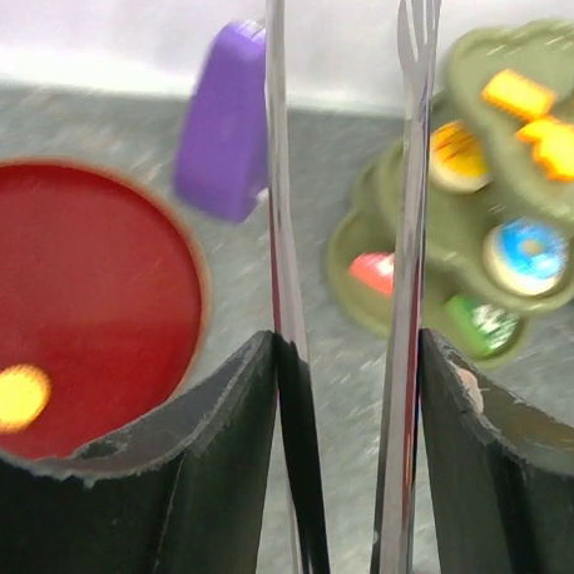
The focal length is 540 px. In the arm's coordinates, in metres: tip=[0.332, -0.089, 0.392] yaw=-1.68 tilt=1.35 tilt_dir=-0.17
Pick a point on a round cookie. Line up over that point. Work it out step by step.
Round cookie: pixel (524, 251)
Going straight down, the gripper lands at: (240, 483)
Gap right in the image ≈ 0.209 m
Gap up in the image ≈ 0.173 m
Image right, in the arm's axes = (cos(yaw), sin(yaw)) = (cos(-1.68), sin(-1.68)) = (-0.109, -0.994)
Image up, in the arm's axes = (-sin(yaw), cos(yaw)) = (0.994, -0.109)
Move = gap right × image right + gap up × image up = 0.209 × (-0.109, -0.994) + 0.173 × (0.994, -0.109) = (0.149, -0.227) m
Goal = tip + move = (0.332, -0.089) + (0.149, -0.227) = (0.481, -0.316) m
Distance to move = √(0.149² + (-0.227)²) = 0.272 m
Already lined up (within 0.02 m)? 0.272 ≥ 0.02, so no
